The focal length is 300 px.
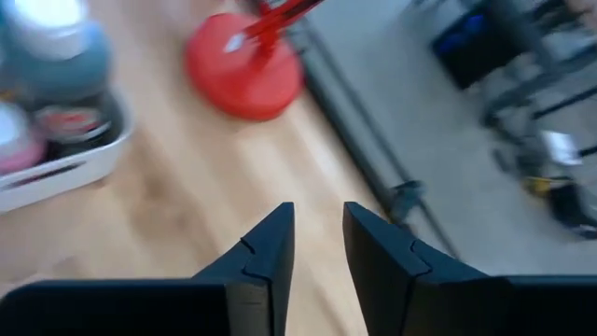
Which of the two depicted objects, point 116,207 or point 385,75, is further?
point 385,75

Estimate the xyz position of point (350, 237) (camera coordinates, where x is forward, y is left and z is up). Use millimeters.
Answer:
(102, -18, -24)

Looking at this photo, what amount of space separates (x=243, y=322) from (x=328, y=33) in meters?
2.065

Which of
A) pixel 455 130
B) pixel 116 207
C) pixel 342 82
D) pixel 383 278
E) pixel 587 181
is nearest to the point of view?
pixel 383 278

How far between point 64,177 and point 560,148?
332.1cm

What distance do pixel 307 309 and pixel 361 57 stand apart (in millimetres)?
1909

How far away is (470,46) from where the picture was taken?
7.269ft

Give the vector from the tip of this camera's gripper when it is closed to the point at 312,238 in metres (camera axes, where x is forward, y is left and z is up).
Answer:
(0.241, -0.008, -0.066)

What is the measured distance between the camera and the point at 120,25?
334mm

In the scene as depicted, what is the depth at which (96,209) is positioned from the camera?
0.854 feet

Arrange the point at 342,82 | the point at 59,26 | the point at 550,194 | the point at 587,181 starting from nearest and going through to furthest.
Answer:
1. the point at 59,26
2. the point at 342,82
3. the point at 550,194
4. the point at 587,181

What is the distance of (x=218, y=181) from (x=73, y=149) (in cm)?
13.6

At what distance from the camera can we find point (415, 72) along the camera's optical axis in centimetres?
222.5

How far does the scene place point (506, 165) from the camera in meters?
2.341

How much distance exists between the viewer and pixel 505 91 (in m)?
2.557

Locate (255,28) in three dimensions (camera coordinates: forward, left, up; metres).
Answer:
(0.330, 0.046, 0.149)

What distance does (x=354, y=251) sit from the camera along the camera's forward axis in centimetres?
9.8

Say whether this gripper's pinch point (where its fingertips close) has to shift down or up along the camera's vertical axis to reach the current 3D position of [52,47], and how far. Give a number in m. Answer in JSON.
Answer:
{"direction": "up", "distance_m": 0.075}

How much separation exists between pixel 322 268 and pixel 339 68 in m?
1.661

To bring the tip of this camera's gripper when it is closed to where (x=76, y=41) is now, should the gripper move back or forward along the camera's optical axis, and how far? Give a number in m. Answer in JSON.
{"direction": "forward", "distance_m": 0.040}

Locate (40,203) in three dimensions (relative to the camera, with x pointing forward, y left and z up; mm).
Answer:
(244, 208, -32)

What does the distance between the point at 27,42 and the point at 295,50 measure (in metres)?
0.322

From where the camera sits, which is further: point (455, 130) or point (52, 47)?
point (455, 130)

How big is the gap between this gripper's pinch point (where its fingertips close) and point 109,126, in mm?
197

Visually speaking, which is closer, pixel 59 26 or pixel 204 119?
pixel 59 26

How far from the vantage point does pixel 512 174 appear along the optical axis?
7.648ft

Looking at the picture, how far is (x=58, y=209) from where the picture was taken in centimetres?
24.8
